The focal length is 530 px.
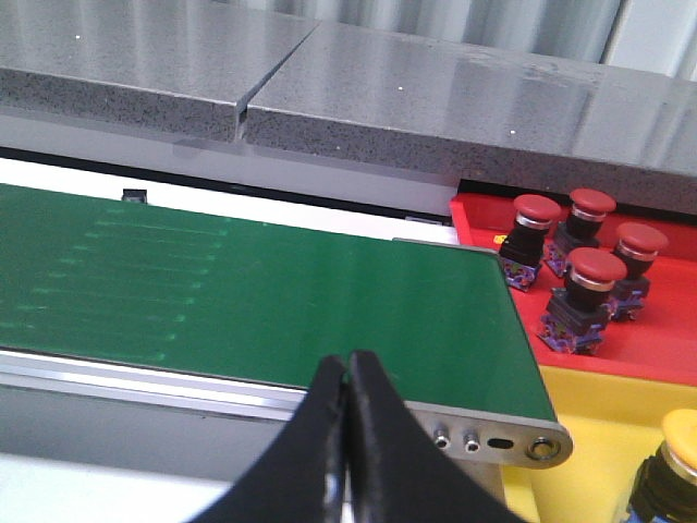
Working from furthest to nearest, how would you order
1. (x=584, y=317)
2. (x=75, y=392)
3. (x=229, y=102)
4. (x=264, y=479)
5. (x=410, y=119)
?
1. (x=410, y=119)
2. (x=229, y=102)
3. (x=584, y=317)
4. (x=75, y=392)
5. (x=264, y=479)

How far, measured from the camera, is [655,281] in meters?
0.508

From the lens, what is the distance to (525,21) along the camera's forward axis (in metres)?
1.026

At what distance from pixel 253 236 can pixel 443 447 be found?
179mm

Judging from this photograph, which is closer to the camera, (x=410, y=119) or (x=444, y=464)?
(x=444, y=464)

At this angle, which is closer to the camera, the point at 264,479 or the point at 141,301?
the point at 264,479

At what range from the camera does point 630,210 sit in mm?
533

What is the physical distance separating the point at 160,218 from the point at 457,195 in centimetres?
30.2

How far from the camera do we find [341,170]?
545 millimetres

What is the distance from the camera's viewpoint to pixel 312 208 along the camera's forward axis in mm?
552

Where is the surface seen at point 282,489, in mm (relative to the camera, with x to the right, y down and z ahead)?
(-8, 30, 67)

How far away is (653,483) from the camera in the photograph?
10.54 inches

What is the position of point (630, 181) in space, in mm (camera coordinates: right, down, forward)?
(269, -64, 510)

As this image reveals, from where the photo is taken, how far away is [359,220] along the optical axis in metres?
0.542

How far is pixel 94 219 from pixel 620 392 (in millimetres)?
349

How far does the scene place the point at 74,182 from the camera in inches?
20.95

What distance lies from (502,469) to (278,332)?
128 millimetres
